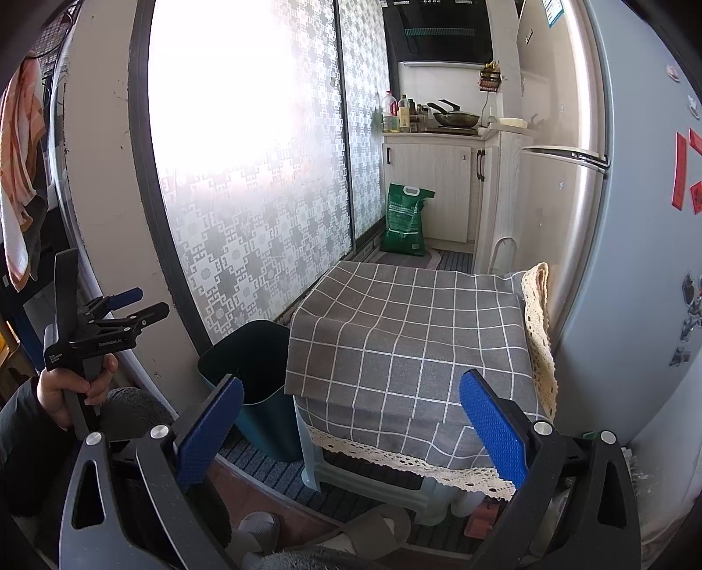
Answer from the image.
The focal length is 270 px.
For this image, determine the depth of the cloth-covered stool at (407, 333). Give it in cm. 31.8 cm
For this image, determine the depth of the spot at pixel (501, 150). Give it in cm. 52.9 cm
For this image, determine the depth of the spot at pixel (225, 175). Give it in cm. 57.5 cm
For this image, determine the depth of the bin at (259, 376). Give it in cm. 69.1 cm
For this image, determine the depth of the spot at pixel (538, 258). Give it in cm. 32.0 cm
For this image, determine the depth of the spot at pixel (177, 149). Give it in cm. 42.8 cm
